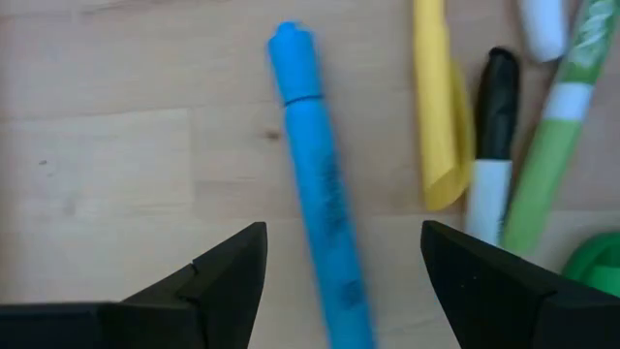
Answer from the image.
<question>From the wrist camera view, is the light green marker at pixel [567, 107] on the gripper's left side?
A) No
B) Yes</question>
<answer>A) No</answer>
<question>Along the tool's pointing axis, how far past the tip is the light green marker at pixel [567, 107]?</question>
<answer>0.007 m</answer>
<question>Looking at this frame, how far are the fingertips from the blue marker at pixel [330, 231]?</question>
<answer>0.005 m</answer>
